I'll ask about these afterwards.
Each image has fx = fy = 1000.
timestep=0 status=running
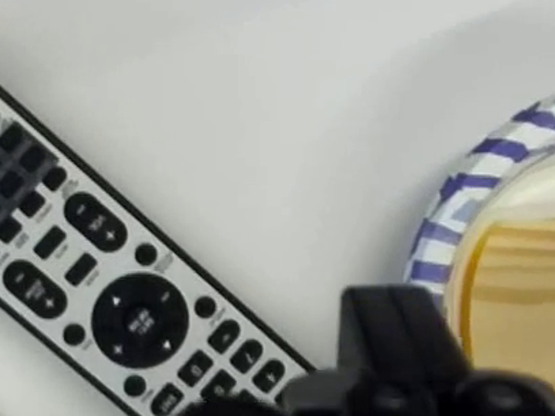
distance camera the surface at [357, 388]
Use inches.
5.2

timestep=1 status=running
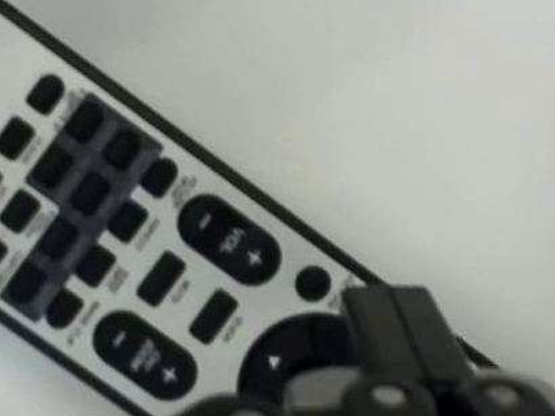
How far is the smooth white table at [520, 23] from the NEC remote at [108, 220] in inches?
3.9

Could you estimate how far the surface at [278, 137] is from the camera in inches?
8.4

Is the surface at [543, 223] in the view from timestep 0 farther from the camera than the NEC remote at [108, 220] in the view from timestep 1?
yes

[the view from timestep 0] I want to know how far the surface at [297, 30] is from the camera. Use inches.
13.0

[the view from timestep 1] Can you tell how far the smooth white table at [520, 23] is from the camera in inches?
8.7

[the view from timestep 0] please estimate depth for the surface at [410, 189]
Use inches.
13.6

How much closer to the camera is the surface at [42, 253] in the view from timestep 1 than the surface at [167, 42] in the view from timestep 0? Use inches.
5.3

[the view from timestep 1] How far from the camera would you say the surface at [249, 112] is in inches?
8.4

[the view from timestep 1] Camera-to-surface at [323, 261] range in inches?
7.7

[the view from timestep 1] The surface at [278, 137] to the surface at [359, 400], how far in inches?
3.8

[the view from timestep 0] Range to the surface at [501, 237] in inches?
13.5

